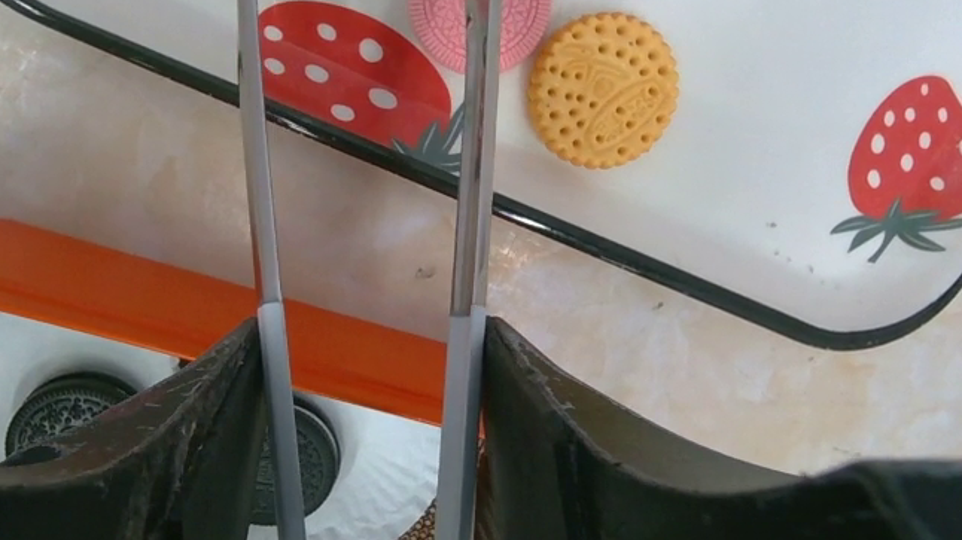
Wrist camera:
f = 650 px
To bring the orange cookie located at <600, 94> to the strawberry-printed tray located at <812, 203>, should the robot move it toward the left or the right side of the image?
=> right
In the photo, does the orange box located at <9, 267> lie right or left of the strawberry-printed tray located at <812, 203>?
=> left
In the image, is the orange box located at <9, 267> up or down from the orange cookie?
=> down
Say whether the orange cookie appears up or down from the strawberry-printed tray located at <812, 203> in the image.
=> up
